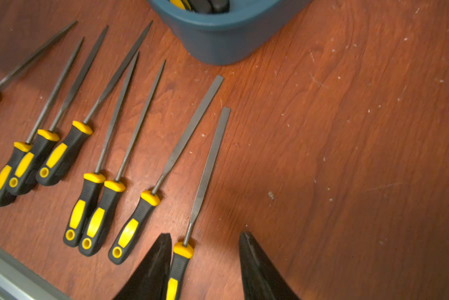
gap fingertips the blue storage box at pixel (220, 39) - 5 in
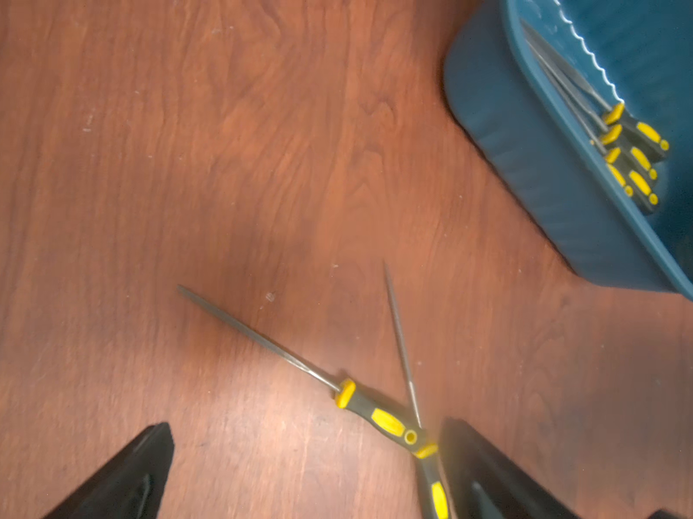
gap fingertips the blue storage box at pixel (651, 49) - 14 in
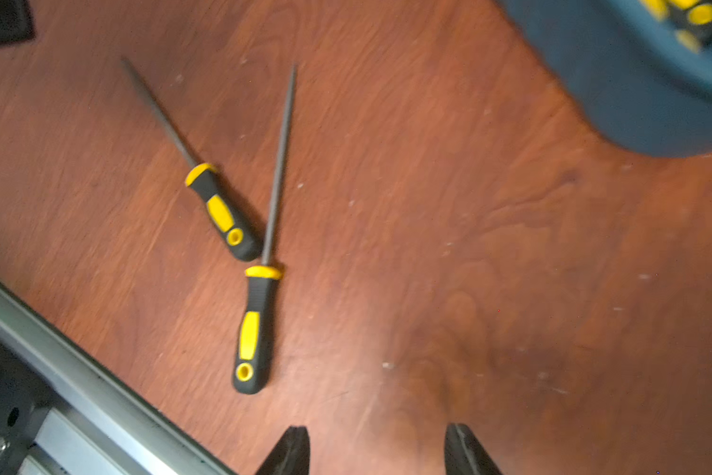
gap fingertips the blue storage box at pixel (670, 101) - 6 in
